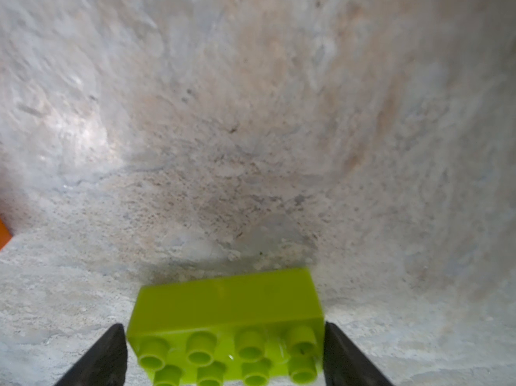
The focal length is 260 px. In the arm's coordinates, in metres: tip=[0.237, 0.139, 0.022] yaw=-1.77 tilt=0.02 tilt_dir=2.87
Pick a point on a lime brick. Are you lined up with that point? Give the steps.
Lime brick: pixel (229, 303)
Spot straight below the gripper: (220, 334)
Error right in the image ≈ 0.003 m
Error up in the image ≈ 0.016 m
Image right, in the arm's axes = (cos(yaw), sin(yaw)) = (cos(-1.77), sin(-1.77)) = (-0.198, -0.980)
Image up, in the arm's axes = (-sin(yaw), cos(yaw)) = (0.980, -0.198)
Move = error right × image right + error up × image up = 0.003 × (-0.198, -0.980) + 0.016 × (0.980, -0.198) = (0.015, -0.006) m
Target = tip + move = (0.237, 0.139) + (0.015, -0.006) = (0.252, 0.133) m
Distance to move = √(0.015² + (-0.006)²) = 0.016 m
Lined up (within 0.02 m)? 0.016 < 0.02, so yes
